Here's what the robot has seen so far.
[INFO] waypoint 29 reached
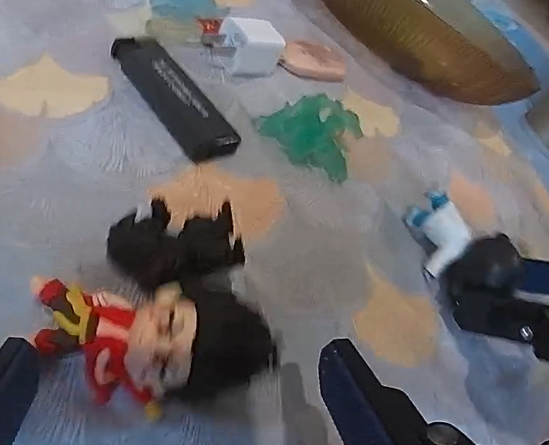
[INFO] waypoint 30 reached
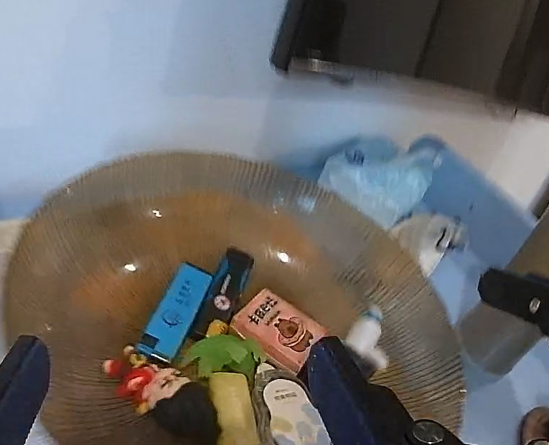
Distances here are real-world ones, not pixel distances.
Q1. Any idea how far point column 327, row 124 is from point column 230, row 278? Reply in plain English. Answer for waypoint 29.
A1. My estimate is 10.1 cm.

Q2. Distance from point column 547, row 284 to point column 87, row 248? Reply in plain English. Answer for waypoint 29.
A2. I get 23.3 cm.

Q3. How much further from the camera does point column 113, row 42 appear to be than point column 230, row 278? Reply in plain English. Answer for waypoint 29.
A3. That's about 4.0 cm.

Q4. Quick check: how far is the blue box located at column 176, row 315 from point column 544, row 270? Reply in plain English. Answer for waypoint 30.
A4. Just about 27.7 cm.

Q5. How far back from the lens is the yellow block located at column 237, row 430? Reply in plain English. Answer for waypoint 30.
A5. 21.8 cm or so.

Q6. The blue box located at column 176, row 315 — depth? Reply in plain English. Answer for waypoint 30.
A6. Roughly 27.0 cm from the viewpoint.

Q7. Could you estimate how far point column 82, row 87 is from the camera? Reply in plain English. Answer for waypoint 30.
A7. About 29.5 cm.

